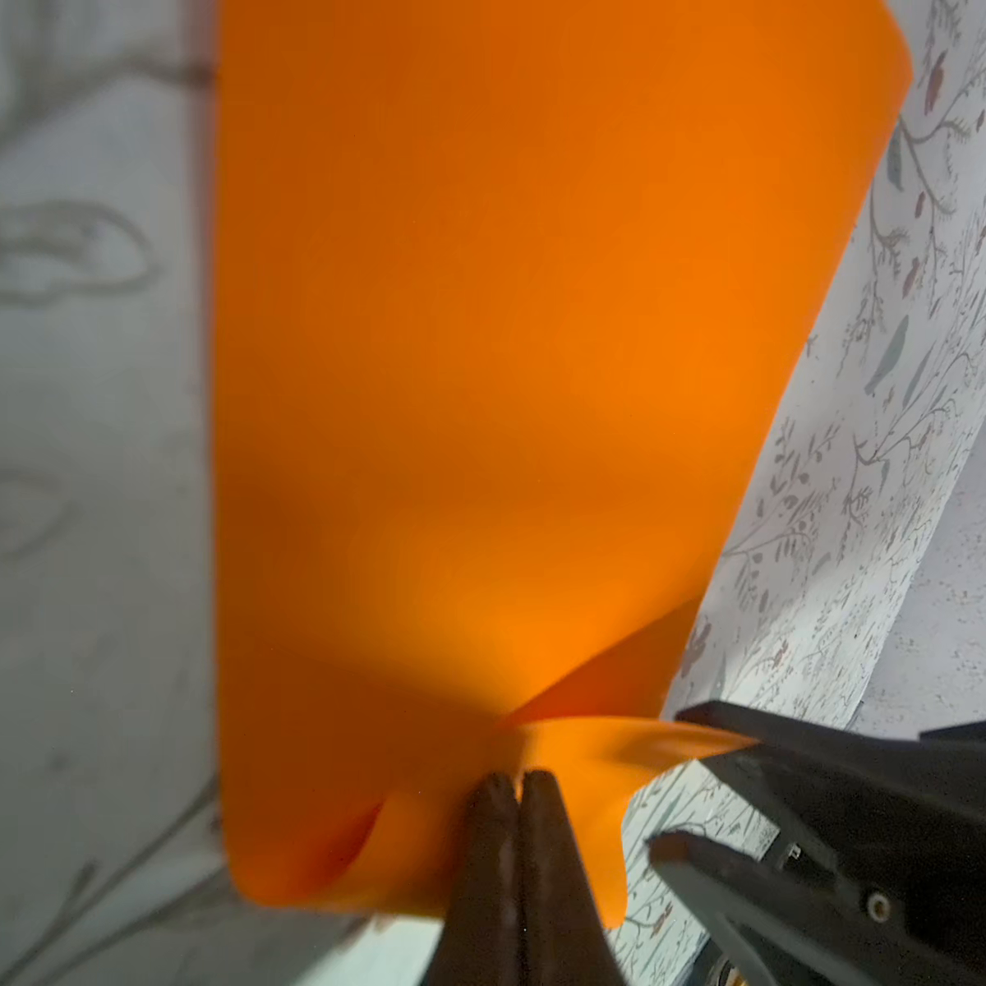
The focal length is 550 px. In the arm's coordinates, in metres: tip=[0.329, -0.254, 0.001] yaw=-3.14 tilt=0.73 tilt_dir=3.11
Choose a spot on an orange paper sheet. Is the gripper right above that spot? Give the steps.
Orange paper sheet: pixel (540, 203)
Spot straight below the gripper: (500, 786)
Offset right in the image ~ 0.005 m
Offset up in the image ~ 0.087 m
Image right, in the arm's axes = (cos(yaw), sin(yaw)) = (cos(-3.14), sin(-3.14)) = (-1.000, -0.002)
Image up, in the arm's axes = (-sin(yaw), cos(yaw)) = (0.002, -1.000)
Move = offset right * image right + offset up * image up = 0.005 * (-1.000, -0.002) + 0.087 * (0.002, -1.000) = (-0.005, -0.087) m
New position = tip + move = (0.329, -0.254) + (-0.005, -0.087) = (0.324, -0.341) m
Distance to move = sqrt((-0.005)**2 + (-0.087)**2) = 0.087 m
Lined up (within 0.02 m)? 0.087 >= 0.02, so no
